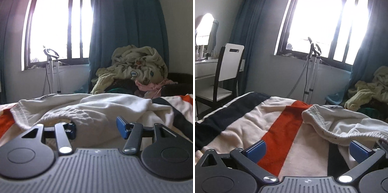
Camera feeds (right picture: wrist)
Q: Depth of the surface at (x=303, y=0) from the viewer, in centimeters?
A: Looks like 155.9 cm.
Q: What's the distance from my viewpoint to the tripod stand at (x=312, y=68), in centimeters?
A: Roughly 152.4 cm from the viewpoint.
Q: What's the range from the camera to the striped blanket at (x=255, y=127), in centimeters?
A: Estimated at 43.1 cm.
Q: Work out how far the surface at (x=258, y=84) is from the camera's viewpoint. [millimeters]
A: 1798 mm.
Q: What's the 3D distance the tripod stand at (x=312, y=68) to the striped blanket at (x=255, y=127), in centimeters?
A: Estimated: 123.5 cm.
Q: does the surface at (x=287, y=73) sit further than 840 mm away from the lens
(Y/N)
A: Y.
